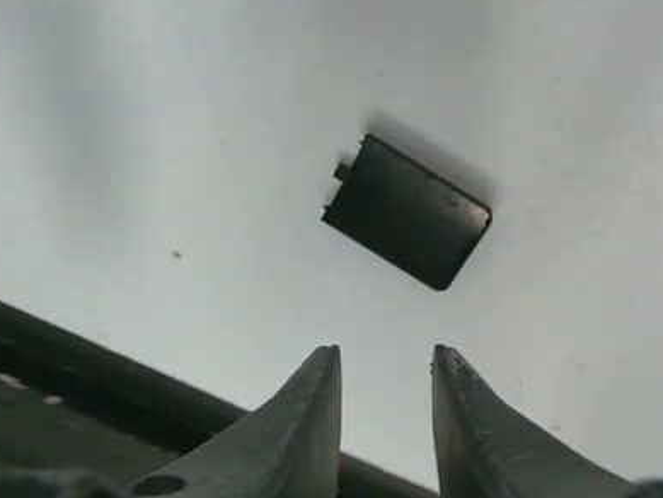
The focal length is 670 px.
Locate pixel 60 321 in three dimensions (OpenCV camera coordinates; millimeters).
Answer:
(-130, 35, 331)

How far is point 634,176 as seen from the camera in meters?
0.226

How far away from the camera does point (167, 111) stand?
276 millimetres

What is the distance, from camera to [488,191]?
245mm

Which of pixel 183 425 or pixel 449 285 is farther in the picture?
pixel 183 425

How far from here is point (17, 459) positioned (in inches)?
14.44

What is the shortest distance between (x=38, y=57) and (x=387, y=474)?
0.234m

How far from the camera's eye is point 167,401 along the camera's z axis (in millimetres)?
332

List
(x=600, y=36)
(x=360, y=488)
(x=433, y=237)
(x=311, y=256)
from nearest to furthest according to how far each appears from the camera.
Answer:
(x=600, y=36), (x=433, y=237), (x=311, y=256), (x=360, y=488)

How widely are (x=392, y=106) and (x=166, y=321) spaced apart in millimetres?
145

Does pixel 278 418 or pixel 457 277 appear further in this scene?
pixel 457 277

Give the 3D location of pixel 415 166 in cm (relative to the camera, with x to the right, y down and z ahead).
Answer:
(3.1, -3.0, 24.8)

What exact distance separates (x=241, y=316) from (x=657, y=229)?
6.84 inches

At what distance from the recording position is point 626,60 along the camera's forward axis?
21.6cm

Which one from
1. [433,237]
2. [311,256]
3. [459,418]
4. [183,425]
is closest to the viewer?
[459,418]

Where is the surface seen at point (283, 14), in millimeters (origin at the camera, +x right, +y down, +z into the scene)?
(-17, -85, 249)

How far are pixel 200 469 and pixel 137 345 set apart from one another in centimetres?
25.1

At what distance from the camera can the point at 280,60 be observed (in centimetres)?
25.4

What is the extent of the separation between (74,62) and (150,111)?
0.037 metres

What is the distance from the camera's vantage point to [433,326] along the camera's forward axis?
26.9 centimetres

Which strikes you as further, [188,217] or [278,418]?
[188,217]

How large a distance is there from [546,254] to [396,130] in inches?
2.87

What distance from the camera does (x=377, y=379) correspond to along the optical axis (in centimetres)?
28.5
